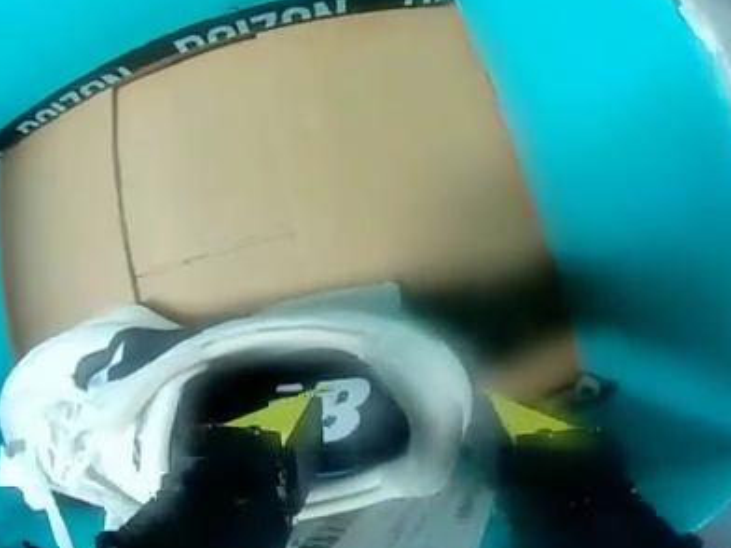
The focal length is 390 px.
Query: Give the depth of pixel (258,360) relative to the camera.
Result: Around 133 millimetres
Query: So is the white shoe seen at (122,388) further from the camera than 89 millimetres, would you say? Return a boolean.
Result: True
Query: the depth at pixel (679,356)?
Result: Around 125 millimetres
